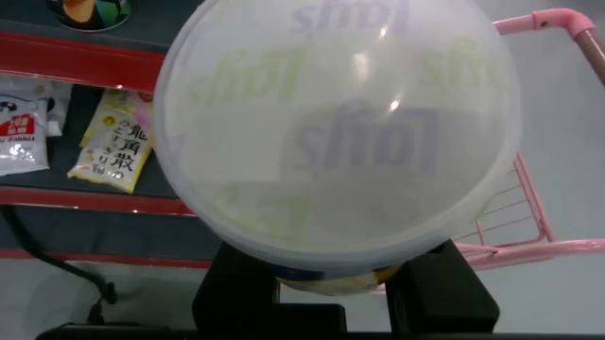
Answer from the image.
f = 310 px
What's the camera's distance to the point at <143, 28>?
I'd say 29.7 centimetres.
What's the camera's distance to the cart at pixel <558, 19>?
I'd say 55.0 centimetres.
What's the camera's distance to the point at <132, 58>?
I'd say 29.5 centimetres.
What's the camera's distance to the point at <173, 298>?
I'd say 103.9 centimetres.
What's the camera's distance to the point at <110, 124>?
I'd say 66.9 centimetres.
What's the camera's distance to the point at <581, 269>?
I'd say 141.7 centimetres.
